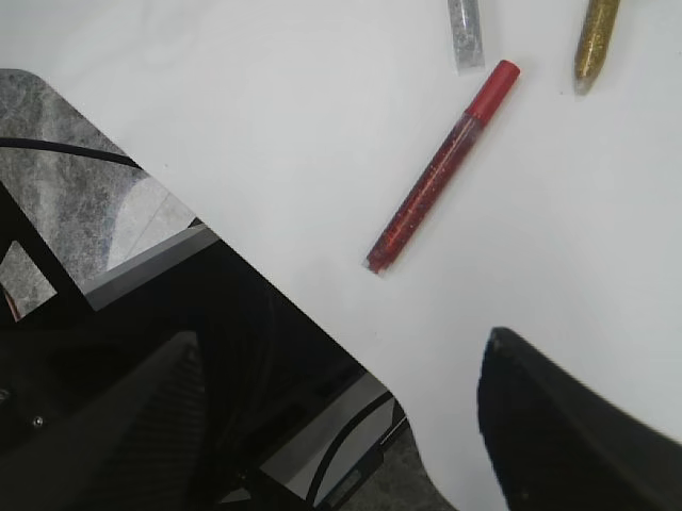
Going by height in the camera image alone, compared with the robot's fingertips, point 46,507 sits lower.
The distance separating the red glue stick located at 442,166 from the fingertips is 178 mm.
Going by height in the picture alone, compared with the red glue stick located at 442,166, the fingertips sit lower.
